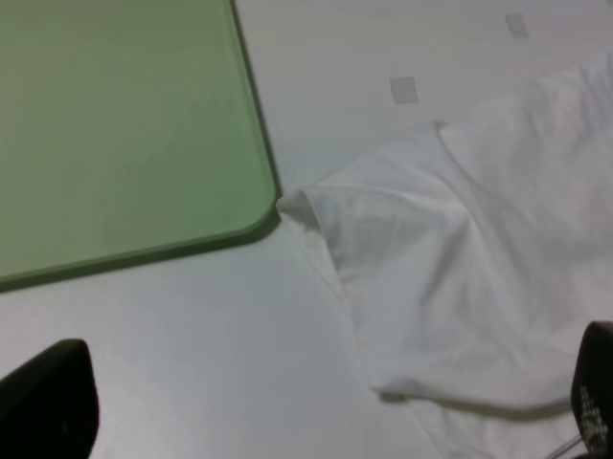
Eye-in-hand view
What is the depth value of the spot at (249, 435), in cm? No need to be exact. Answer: About 34 cm.
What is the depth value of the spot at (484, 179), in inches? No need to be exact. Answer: About 17 in.
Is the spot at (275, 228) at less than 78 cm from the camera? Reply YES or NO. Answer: YES.
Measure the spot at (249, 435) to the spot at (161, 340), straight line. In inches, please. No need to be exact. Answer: About 3 in.
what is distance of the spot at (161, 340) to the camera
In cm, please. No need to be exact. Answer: About 37 cm.
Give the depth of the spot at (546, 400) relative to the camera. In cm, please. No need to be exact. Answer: About 11 cm.
